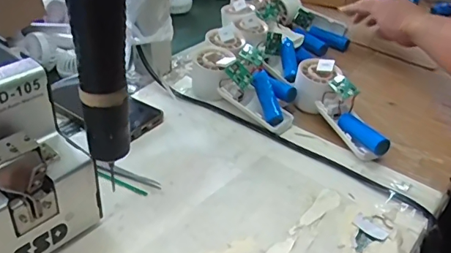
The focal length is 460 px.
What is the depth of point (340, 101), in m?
0.54
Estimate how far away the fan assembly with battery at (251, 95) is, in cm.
59.6
